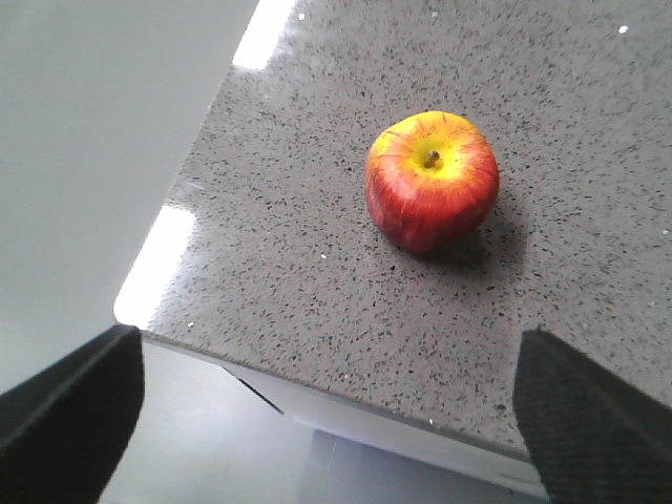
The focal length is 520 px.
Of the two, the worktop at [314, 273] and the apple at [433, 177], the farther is the worktop.
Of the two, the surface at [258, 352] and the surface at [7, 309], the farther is the surface at [7, 309].
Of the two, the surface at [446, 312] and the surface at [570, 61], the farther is the surface at [570, 61].
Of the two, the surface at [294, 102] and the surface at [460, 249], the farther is the surface at [294, 102].
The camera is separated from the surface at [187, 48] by 1502 mm.
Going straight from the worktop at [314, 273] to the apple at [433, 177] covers 89 mm.
